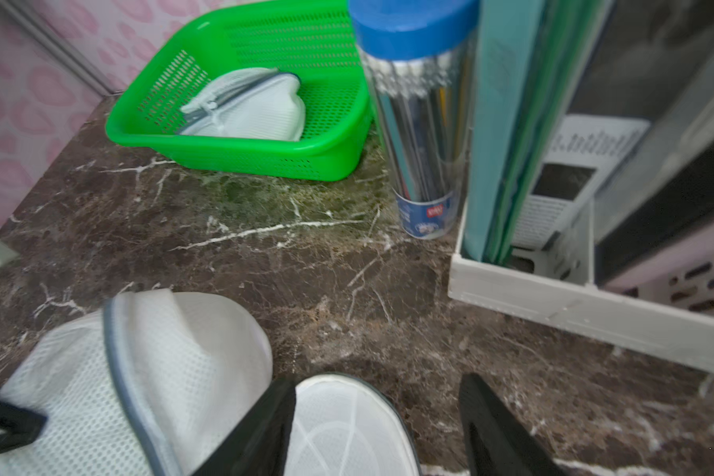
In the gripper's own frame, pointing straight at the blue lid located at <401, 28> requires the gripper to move up.
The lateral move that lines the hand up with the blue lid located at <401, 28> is 1.1 centimeters to the right.
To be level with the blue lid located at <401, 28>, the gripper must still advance 8.3 centimeters.
